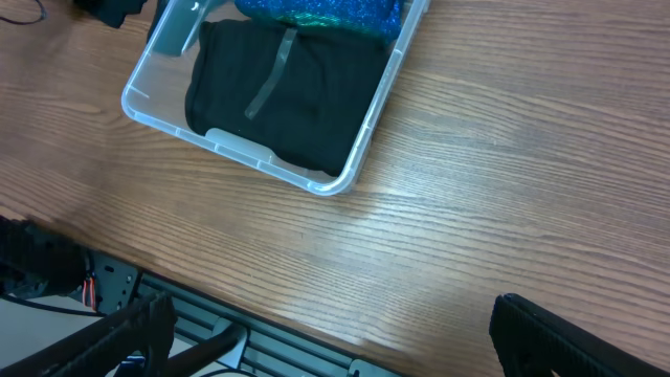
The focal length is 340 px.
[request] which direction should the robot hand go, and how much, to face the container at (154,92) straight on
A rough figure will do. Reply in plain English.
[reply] 212 mm left and 7 mm up to line up with the container.
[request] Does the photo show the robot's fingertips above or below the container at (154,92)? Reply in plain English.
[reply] In the photo, the robot's fingertips are below the container at (154,92).
